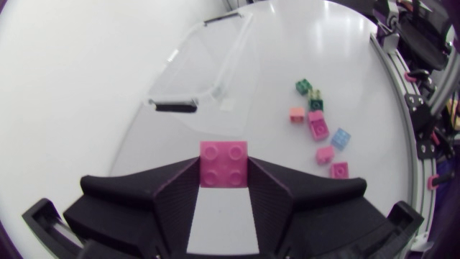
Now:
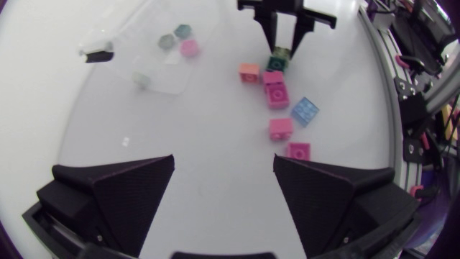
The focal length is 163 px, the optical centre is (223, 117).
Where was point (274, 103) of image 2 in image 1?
[319, 136]
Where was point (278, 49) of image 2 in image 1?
[312, 91]
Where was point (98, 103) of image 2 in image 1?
[154, 146]
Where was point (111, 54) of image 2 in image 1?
[195, 108]
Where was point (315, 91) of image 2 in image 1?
[345, 120]
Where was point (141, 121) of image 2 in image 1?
hidden
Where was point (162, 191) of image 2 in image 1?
on the gripper
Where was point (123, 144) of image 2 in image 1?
hidden
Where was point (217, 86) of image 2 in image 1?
[271, 128]
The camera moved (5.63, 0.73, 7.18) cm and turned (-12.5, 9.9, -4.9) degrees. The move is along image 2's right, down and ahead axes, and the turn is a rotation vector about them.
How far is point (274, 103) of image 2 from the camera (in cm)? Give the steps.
Match in image 1: (319, 136)
Lens distortion: too large to triangulate
Estimated depth ≈ 22.8 cm
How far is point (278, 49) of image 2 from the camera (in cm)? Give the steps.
Match in image 1: (312, 91)
Lens distortion: too large to triangulate
Estimated depth ≈ 26.7 cm
